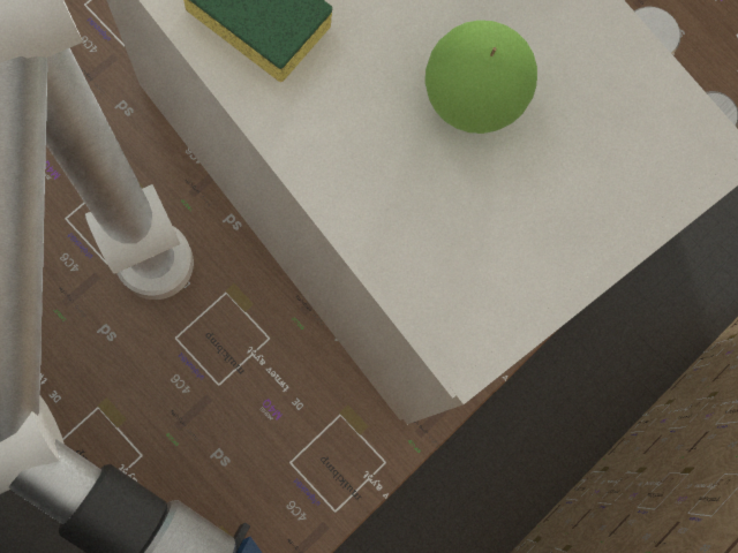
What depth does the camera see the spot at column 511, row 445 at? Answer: 1698 millimeters
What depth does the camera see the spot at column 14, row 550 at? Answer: 718 millimeters
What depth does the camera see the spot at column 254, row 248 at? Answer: 1037 millimeters
